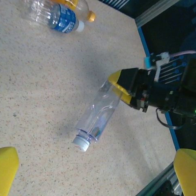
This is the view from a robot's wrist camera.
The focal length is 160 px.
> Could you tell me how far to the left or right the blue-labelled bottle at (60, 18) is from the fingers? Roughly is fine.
I'd say 0.09 metres to the left.
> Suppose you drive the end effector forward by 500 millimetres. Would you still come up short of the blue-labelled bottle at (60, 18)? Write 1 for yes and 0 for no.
0
